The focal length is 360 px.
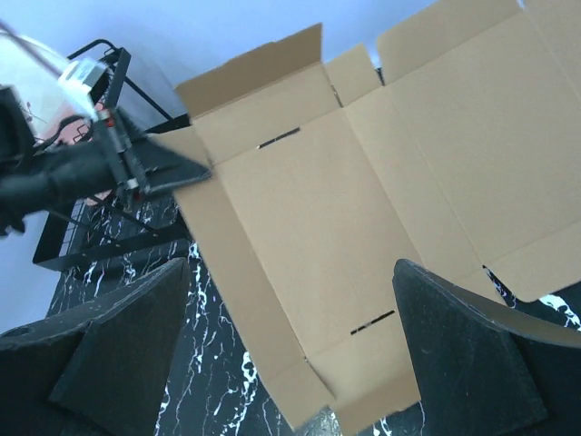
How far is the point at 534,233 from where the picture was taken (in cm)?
39.6

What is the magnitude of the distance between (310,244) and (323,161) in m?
0.10

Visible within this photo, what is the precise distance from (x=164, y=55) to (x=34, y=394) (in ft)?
2.46

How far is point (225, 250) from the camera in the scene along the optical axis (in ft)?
1.31

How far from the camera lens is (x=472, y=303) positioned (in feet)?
0.31

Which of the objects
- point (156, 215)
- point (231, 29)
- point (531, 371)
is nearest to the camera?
point (531, 371)

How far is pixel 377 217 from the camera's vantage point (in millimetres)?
403

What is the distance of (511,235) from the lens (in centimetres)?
39.8

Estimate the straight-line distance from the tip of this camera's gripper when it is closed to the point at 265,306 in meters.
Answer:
0.25

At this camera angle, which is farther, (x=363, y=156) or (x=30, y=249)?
(x=30, y=249)

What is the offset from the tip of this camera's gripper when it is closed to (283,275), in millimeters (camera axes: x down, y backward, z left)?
(41, -249, 10)

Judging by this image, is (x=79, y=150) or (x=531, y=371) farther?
(x=79, y=150)

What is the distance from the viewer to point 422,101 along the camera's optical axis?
400mm

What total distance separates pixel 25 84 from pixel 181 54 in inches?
10.59

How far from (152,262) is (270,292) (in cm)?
40.0

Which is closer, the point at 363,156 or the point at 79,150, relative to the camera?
the point at 79,150

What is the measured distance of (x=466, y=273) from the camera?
1.302 feet

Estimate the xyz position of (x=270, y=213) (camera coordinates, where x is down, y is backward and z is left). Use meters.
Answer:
(-0.010, -0.408, 0.027)

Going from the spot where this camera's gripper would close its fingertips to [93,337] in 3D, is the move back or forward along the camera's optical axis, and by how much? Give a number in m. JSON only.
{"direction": "back", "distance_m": 0.071}

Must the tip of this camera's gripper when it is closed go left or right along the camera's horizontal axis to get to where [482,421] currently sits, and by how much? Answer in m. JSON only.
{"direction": "right", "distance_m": 0.045}

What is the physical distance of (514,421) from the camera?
71 millimetres

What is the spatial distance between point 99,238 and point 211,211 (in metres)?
0.55

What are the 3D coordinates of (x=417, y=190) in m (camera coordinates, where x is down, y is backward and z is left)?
(-0.036, -0.402, -0.139)

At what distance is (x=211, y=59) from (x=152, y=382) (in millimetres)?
705

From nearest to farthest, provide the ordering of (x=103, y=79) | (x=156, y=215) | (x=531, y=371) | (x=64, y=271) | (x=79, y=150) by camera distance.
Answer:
1. (x=531, y=371)
2. (x=79, y=150)
3. (x=103, y=79)
4. (x=156, y=215)
5. (x=64, y=271)

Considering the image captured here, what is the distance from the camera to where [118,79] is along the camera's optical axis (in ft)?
1.94

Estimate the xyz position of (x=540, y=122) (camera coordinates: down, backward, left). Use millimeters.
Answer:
(-110, -389, -273)
